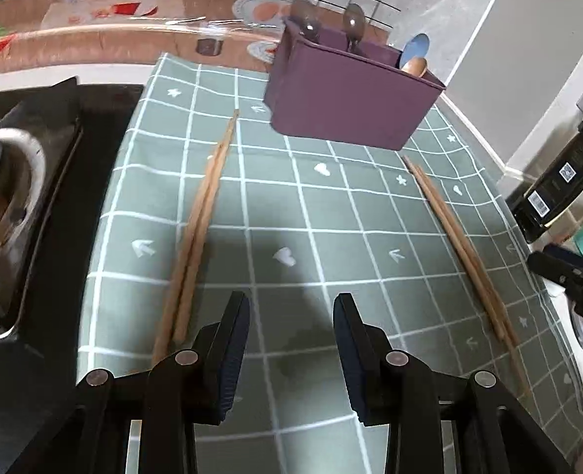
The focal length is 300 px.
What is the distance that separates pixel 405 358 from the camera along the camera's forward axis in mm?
76

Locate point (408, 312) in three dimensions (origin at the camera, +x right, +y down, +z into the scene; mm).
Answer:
(90, 59, 217)

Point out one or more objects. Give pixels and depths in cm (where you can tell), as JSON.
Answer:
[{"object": "purple utensil holder", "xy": [352, 105], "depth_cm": 28.6}, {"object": "green checked cloth", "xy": [288, 208], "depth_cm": 24.4}, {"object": "dark sauce bottle", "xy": [568, 179]}]

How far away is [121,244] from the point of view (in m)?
0.173

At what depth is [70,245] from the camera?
6.31 inches

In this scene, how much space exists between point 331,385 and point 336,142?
9.97 inches

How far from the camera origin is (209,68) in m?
0.340

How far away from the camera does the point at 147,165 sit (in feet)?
0.717

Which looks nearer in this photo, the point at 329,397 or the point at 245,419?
the point at 245,419

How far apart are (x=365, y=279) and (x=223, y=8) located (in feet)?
1.168

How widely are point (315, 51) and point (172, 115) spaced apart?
149 millimetres

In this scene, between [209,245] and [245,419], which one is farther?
[209,245]

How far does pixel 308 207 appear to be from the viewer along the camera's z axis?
25.1 centimetres

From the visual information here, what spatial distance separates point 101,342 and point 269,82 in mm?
306

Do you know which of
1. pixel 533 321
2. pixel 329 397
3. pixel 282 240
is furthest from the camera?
pixel 533 321

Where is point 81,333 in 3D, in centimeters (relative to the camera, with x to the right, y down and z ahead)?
(-11.7, 5.6, 13.3)

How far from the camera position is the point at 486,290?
254mm

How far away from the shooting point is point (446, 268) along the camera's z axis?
262 millimetres
